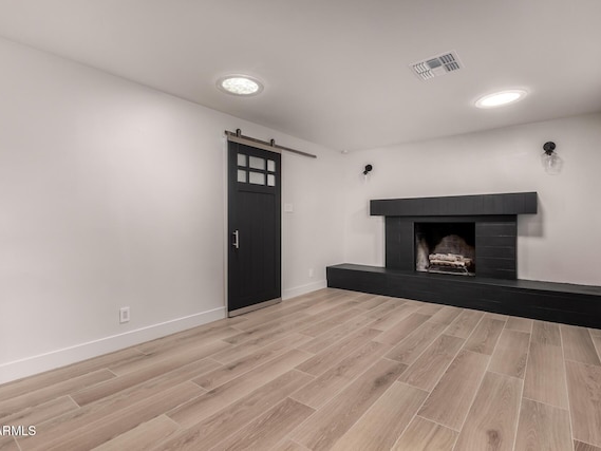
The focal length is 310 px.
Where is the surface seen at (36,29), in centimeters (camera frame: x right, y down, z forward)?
(-179, -133, 206)

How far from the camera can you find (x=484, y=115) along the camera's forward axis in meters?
3.72

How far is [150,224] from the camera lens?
2.94 metres

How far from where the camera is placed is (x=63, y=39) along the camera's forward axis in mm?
2182

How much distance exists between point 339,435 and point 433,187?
161 inches

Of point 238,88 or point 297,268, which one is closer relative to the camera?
point 238,88

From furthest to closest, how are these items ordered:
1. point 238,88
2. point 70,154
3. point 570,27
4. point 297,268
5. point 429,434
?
1. point 297,268
2. point 238,88
3. point 70,154
4. point 570,27
5. point 429,434

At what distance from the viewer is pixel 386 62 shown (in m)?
2.51

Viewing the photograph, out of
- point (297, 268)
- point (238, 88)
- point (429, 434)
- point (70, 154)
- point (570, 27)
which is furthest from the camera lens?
point (297, 268)

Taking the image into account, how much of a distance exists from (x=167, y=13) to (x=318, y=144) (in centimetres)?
335

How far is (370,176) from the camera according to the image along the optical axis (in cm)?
540

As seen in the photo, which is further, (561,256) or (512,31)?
(561,256)

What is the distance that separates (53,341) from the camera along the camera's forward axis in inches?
92.0

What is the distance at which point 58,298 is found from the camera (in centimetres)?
237

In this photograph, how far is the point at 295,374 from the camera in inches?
87.6

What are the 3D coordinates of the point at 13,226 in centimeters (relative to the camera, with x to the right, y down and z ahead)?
(-205, 1, 218)

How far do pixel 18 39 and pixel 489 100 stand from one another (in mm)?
4156

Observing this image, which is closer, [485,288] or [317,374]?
[317,374]

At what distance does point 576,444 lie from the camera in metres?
1.51

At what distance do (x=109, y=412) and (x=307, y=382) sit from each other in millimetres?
1212

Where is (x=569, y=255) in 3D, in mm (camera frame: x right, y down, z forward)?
(3315, 364, 3791)

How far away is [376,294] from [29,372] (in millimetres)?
3995

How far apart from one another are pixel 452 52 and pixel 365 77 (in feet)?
2.31
